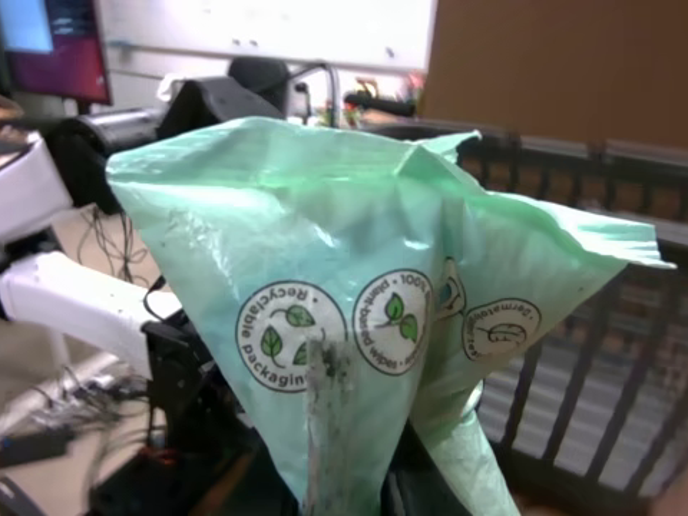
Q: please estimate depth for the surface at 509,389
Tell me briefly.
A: Depth: 15.7 in.
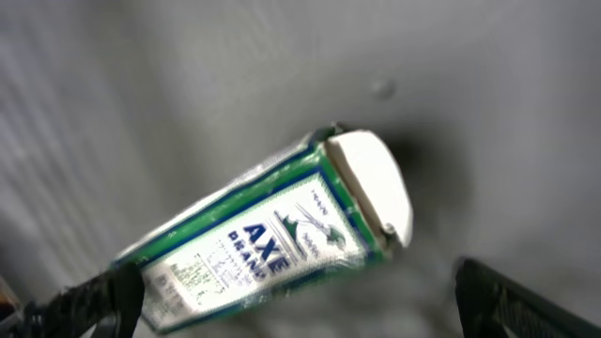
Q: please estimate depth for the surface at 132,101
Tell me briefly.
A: Depth: 4.2 in.
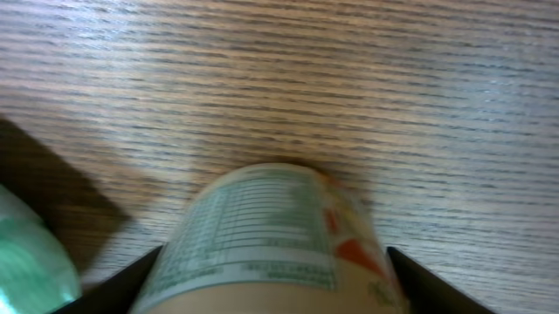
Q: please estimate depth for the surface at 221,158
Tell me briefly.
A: Depth: 3.8 in.
